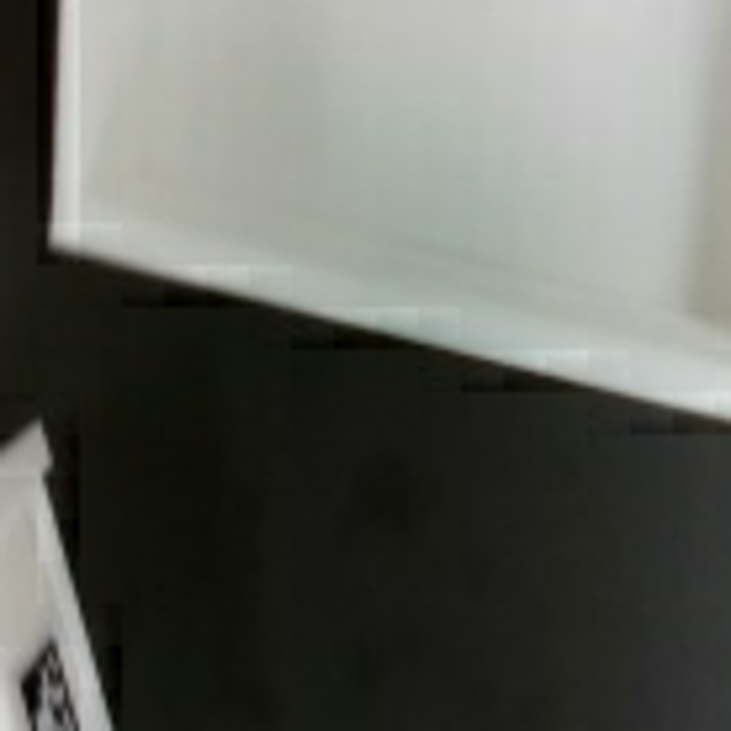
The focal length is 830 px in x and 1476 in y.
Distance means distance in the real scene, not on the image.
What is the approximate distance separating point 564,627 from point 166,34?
0.158 metres

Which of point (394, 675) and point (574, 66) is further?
point (394, 675)

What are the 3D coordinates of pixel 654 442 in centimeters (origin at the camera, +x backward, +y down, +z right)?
(-23.9, 1.2, 8.3)

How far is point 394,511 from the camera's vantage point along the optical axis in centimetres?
24.7

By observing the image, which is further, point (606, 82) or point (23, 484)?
point (23, 484)

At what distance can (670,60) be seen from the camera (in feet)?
0.448

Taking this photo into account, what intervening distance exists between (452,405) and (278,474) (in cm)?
5.3

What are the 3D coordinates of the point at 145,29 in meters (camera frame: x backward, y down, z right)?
(-0.142, -0.032, -0.037)

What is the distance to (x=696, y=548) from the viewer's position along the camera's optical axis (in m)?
0.241

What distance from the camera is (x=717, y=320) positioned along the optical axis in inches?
5.49

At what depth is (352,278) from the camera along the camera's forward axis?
121 millimetres

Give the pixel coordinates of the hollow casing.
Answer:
(447, 39)

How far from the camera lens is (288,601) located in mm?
253

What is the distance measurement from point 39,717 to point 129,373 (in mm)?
59

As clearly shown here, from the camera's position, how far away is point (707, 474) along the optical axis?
9.40 inches

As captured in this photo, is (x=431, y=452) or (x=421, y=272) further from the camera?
(x=431, y=452)

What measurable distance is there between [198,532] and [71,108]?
13.6cm

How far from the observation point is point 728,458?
0.238 meters
